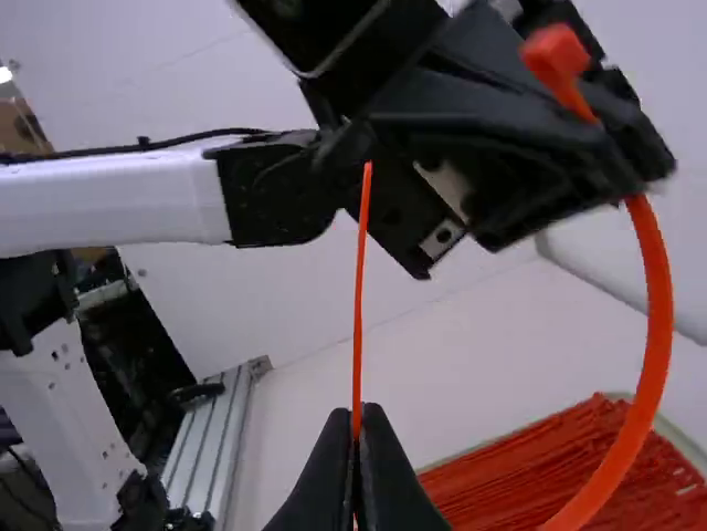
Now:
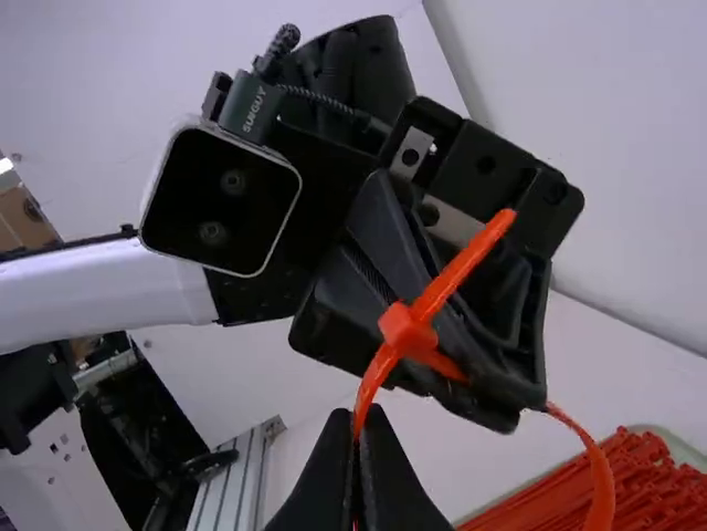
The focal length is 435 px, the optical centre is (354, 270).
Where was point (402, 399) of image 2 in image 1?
[389, 351]
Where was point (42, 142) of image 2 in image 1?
[41, 51]
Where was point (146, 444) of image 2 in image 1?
[132, 372]
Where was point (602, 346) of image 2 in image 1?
[589, 318]
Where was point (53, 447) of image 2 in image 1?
[54, 355]
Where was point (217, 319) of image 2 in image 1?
[229, 240]
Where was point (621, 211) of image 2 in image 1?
hidden
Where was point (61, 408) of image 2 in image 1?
[63, 319]
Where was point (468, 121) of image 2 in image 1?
moved
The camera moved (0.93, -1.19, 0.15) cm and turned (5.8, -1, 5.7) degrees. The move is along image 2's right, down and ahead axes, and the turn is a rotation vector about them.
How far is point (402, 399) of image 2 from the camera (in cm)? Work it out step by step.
Match in image 1: (389, 351)
Lens distortion: small
With the camera's turn undone = (389, 351) rotated by (-5.8, 1, -5.7) degrees = (408, 393)
Parallax in x = 408 - 402 = 6 px, too small to triangulate
Estimated depth: about 79.2 cm
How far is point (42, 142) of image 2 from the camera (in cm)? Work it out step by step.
Match in image 1: (41, 51)
Lens distortion: small
With the camera's turn undone = (41, 51) rotated by (-5.8, 1, -5.7) degrees = (48, 135)
Parallax in y = 135 - 142 = -7 px, too small to triangulate
Estimated depth: about 73.0 cm
